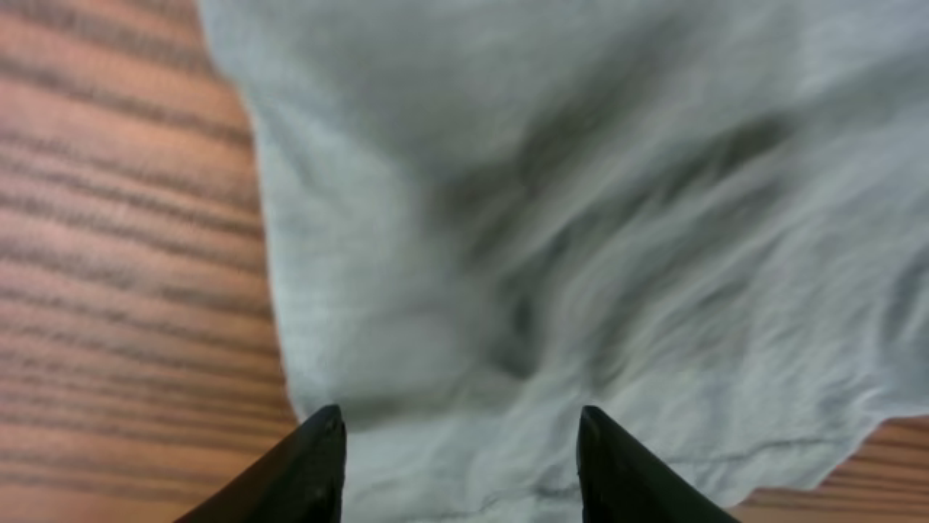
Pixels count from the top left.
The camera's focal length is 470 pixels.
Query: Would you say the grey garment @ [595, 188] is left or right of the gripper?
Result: right
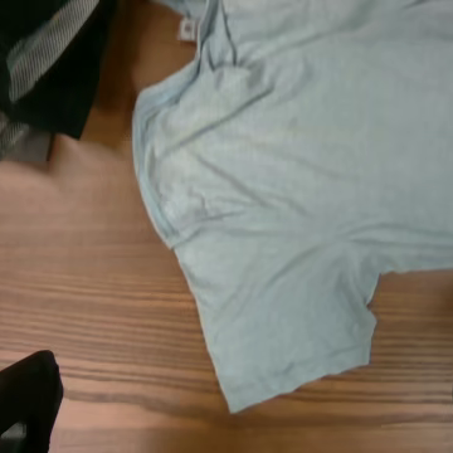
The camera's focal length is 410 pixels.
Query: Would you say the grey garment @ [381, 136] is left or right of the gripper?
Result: right
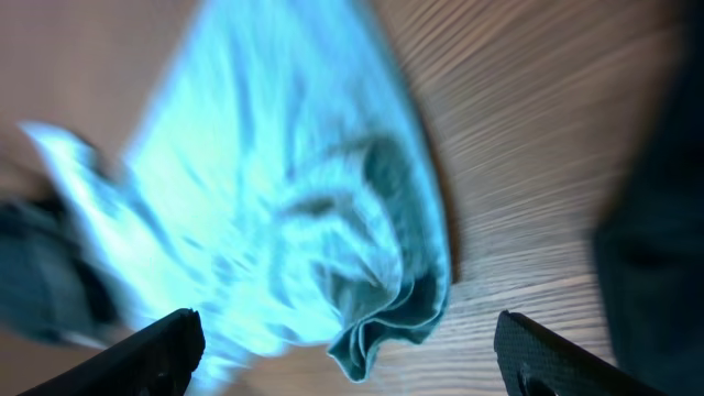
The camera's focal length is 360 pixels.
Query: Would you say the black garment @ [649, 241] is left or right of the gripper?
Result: right
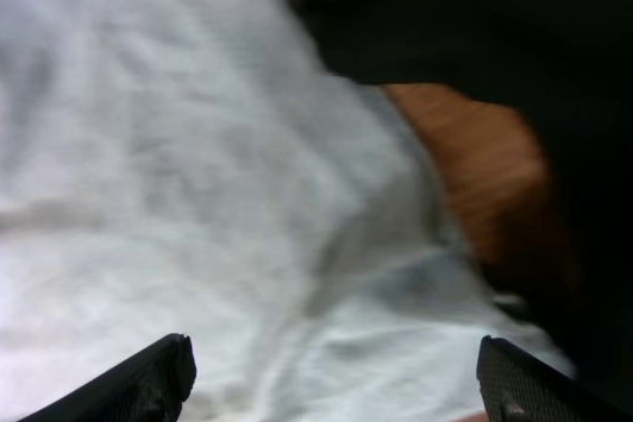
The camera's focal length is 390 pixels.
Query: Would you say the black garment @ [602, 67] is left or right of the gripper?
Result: right
